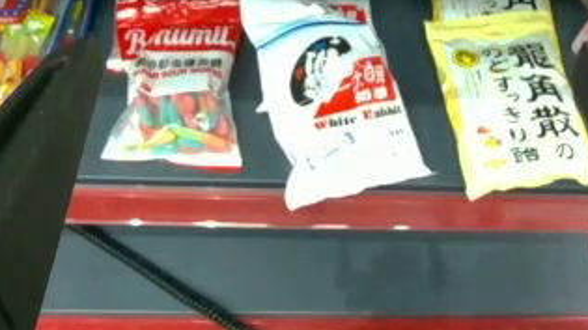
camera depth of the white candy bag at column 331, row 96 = 55.7 centimeters.
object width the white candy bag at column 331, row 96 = 11.6 centimeters.
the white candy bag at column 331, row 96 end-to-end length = 17.5 centimeters.
